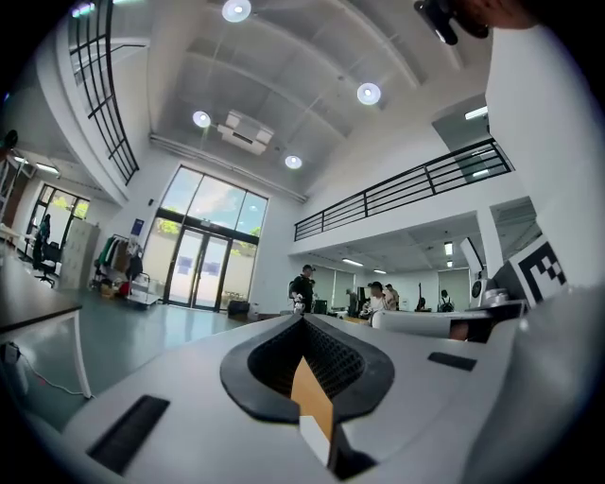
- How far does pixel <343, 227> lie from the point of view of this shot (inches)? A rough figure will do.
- Approximately 134 in
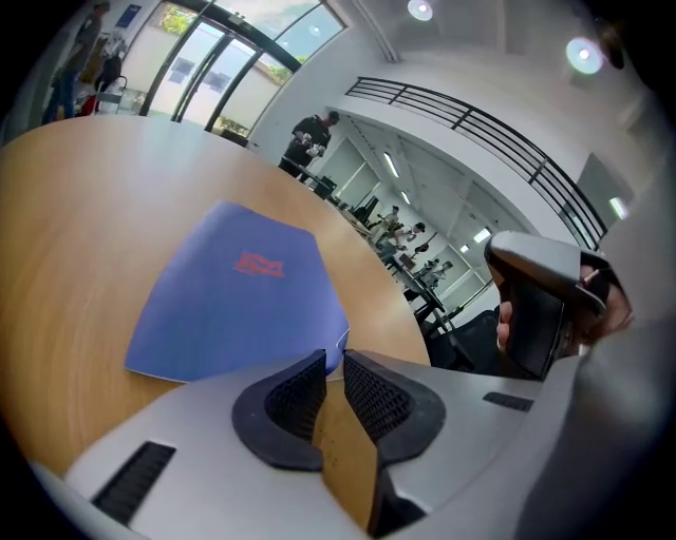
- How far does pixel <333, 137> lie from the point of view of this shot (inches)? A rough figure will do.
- Approximately 149 in
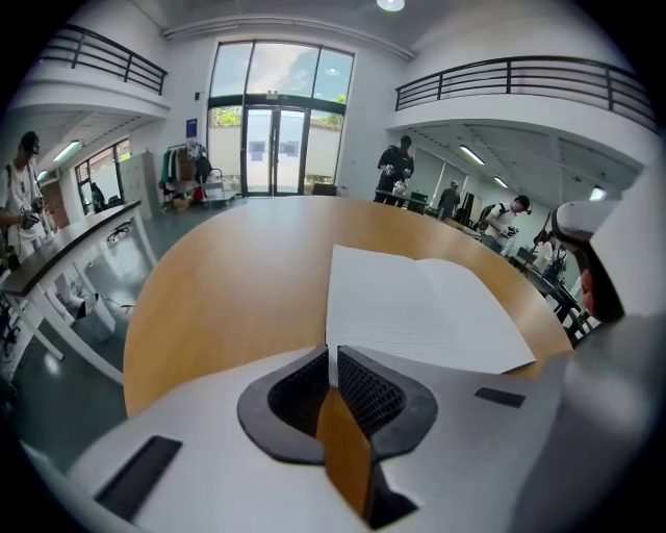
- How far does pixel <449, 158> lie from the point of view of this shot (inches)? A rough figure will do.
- Approximately 157 in
